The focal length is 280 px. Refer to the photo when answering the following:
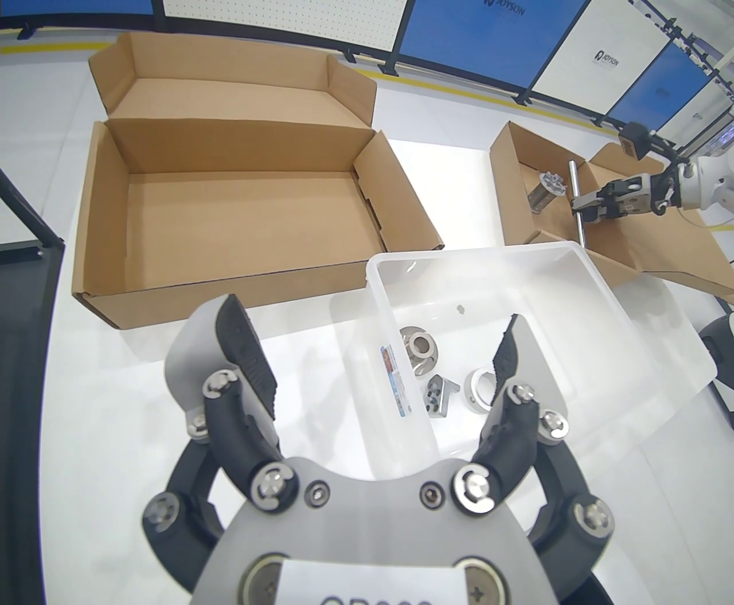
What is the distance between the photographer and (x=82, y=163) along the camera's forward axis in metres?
0.95

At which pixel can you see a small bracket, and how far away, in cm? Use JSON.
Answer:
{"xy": [438, 395], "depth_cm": 28.5}

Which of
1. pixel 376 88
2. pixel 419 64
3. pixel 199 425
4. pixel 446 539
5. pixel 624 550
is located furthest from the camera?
pixel 419 64

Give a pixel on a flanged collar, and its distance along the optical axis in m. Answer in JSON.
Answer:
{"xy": [417, 347], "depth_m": 0.303}

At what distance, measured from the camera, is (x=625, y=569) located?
0.812 ft

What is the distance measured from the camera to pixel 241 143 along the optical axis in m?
0.34

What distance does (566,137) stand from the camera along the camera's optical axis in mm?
2154

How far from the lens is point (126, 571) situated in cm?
17.2

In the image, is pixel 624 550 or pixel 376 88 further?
pixel 376 88

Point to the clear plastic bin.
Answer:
[475, 252]

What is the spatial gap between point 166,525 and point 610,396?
0.43m

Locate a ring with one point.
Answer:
(472, 387)

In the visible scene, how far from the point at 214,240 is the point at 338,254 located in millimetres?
144

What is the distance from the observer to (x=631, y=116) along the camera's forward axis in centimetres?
253.4

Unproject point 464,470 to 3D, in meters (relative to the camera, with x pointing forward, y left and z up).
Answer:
(0.061, -0.023, -0.037)

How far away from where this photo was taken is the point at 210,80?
40.4 cm

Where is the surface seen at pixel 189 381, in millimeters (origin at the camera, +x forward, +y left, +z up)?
(85, 54, -24)

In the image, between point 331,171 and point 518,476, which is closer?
point 518,476

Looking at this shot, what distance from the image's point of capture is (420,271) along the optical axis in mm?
287

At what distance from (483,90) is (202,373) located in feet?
9.30

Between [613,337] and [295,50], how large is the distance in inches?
24.46
